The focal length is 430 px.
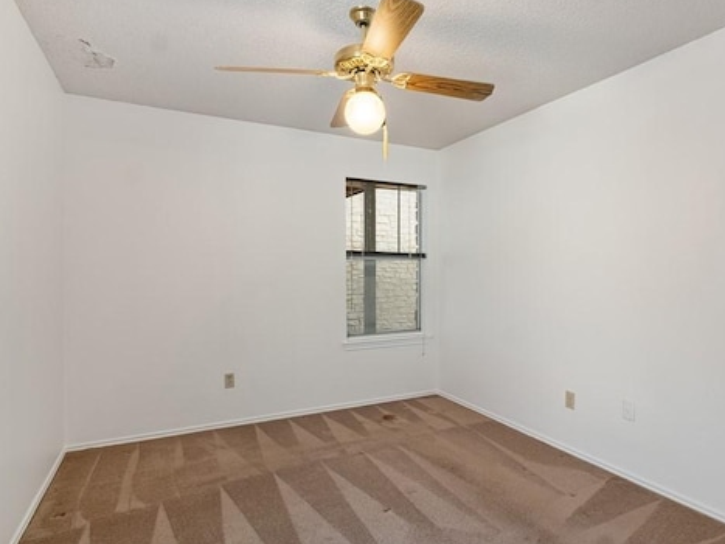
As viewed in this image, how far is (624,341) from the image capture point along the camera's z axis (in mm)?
2559

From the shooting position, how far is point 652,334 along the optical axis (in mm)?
2402

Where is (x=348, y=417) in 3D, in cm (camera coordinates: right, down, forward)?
(-11, 122, 366)

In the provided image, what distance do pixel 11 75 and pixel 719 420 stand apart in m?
3.71

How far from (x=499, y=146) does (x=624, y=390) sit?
2.05 metres

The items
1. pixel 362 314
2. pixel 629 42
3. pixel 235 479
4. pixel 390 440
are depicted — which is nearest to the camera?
pixel 629 42

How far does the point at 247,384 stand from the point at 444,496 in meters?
1.85

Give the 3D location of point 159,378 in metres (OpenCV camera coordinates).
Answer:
(-1.50, 0.79, 3.28)

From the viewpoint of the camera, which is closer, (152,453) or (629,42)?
(629,42)

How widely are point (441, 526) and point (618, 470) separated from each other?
1267 millimetres

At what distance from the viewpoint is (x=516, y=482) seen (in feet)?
8.21

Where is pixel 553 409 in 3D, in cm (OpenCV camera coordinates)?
(136, 98, 304)

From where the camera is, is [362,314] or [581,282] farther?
[362,314]

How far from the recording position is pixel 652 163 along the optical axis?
2.39m

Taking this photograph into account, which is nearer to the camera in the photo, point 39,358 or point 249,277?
point 39,358

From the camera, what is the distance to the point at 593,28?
210 cm

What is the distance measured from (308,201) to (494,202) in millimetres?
1580

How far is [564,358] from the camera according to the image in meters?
2.95

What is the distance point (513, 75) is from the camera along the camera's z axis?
263 centimetres

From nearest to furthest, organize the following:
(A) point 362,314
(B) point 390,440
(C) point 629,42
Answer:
(C) point 629,42
(B) point 390,440
(A) point 362,314

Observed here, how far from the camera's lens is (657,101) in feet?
7.74

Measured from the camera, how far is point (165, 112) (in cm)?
328

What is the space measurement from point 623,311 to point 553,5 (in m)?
1.73
